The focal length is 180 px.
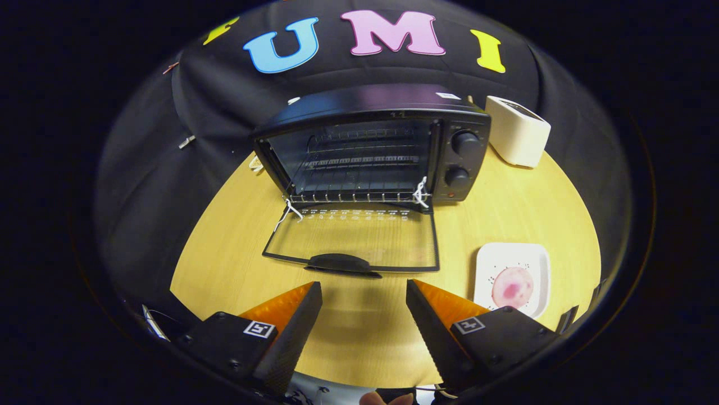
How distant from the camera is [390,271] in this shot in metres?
0.229

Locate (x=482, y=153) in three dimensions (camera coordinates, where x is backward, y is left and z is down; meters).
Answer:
(-0.199, -0.158, -0.087)

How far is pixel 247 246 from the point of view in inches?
12.88

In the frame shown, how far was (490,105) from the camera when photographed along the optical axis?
35.1 centimetres

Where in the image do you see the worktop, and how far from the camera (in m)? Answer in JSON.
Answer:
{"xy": [505, 214], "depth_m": 0.269}

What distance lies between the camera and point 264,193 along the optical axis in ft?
1.424

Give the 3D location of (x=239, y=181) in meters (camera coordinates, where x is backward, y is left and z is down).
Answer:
(-0.512, 0.421, -0.108)

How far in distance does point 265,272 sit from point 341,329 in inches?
6.97

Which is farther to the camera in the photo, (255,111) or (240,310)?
(255,111)

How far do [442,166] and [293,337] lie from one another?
265 mm

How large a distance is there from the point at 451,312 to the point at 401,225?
0.220m

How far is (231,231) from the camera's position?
367 millimetres

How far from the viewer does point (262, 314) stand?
3.23 inches

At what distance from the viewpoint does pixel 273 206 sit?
0.393m

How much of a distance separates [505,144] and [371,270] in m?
0.467

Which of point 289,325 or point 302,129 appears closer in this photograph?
point 289,325

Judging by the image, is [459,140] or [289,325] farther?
[459,140]

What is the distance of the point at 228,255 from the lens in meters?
0.320
